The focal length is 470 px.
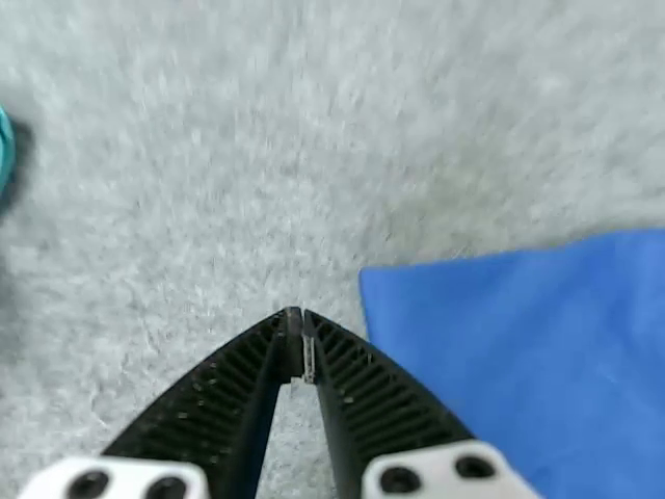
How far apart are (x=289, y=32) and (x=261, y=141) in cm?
5.9

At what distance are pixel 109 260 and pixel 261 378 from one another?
0.507 feet

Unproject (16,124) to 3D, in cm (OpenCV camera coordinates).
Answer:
(-14.5, -5.7, 22.6)

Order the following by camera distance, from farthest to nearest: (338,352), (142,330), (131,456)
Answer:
(142,330)
(338,352)
(131,456)

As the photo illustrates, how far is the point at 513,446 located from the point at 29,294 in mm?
241

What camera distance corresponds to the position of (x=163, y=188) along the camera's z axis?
23.3 centimetres

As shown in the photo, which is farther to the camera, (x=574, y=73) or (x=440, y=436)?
(x=574, y=73)

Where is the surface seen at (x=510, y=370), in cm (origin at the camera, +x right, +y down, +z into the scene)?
(9.4, 6.3, 23.4)

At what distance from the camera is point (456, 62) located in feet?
0.84

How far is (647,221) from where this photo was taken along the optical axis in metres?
0.27

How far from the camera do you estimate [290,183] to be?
0.24 meters

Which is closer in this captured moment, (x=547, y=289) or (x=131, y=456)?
(x=131, y=456)

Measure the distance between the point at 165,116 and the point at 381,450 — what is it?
20.3 cm

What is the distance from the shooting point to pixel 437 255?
24.8cm

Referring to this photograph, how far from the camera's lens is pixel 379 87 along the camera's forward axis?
0.818ft

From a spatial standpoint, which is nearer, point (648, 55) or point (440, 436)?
point (440, 436)

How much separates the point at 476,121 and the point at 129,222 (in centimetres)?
18.7

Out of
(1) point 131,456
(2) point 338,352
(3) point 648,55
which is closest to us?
(1) point 131,456

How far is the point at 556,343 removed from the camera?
238mm

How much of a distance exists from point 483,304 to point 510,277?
20 millimetres

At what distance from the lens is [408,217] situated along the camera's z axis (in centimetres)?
24.7

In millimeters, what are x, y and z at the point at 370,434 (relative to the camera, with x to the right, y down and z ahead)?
(9, 34, 85)

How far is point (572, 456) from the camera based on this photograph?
0.762ft
